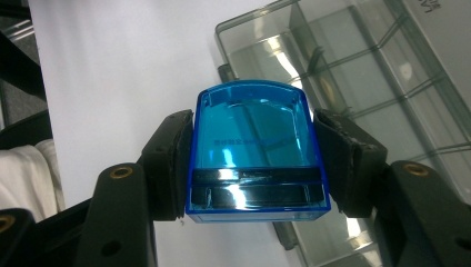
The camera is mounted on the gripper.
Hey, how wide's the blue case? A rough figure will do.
approximately 2 in
